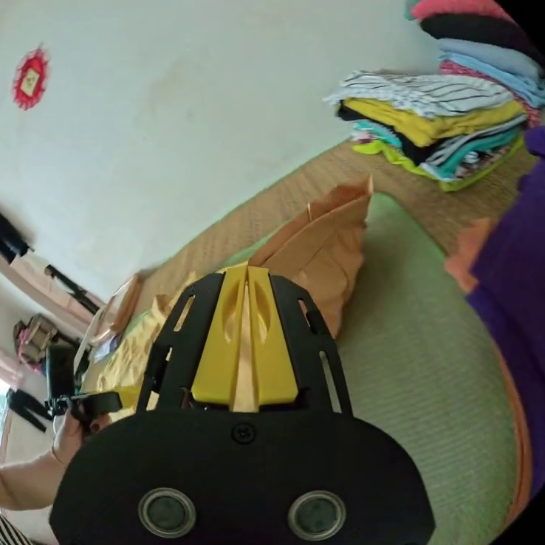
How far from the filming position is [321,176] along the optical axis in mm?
558

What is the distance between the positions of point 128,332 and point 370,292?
90.7 cm

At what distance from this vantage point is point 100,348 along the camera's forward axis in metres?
0.779

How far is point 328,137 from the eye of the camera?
61.0 centimetres

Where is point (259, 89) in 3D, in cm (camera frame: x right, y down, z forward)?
(-2.0, -55.9, 49.1)

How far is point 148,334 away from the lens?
569 millimetres

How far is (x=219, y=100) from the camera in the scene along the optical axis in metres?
0.501

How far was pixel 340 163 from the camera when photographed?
0.547 m

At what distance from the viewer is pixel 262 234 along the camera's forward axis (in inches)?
21.69

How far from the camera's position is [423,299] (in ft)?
0.745

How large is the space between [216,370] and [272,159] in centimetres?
72.8

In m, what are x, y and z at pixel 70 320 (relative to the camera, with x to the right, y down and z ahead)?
(-2.176, 0.537, 1.528)

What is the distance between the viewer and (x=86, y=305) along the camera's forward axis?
1.107m

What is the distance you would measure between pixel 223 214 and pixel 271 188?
224mm

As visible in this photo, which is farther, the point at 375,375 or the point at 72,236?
the point at 72,236

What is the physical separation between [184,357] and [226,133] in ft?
2.355

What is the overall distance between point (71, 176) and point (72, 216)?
0.763ft

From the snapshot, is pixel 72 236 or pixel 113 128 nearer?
pixel 113 128

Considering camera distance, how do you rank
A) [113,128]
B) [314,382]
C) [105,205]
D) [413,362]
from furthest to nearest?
[105,205], [113,128], [413,362], [314,382]

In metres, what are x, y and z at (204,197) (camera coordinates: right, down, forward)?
(-0.254, -0.288, 0.734)

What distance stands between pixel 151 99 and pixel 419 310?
2.814 ft

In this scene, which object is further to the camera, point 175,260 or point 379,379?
point 175,260

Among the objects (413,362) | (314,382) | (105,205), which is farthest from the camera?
(105,205)
